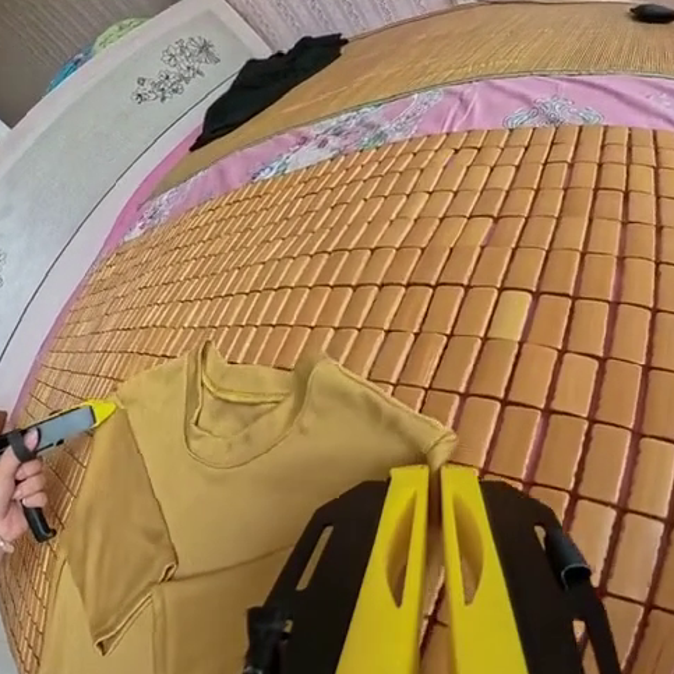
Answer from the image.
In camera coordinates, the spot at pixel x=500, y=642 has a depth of 4.9 cm.
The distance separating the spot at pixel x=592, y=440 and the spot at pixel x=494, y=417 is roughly 5.3 cm.
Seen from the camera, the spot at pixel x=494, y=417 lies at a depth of 19.3 cm.
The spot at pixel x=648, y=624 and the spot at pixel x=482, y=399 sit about 14.2 cm from each other.
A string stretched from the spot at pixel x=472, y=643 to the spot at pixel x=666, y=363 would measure 19.0 cm.
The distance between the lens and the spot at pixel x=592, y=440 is 15.8 cm.
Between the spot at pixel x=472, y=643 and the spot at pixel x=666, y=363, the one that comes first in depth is the spot at pixel x=472, y=643.
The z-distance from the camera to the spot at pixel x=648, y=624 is 9.4 cm.
